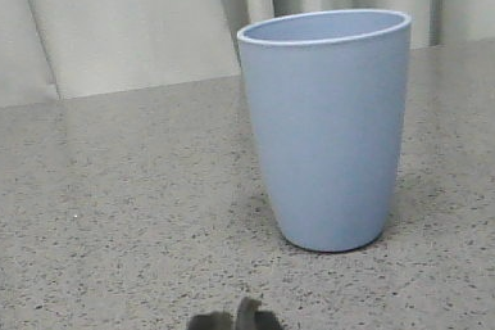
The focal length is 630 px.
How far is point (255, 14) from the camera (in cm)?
65.1
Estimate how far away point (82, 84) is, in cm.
66.2
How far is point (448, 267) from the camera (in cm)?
28.9
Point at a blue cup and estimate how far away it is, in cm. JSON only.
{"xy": [330, 126], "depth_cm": 27.2}
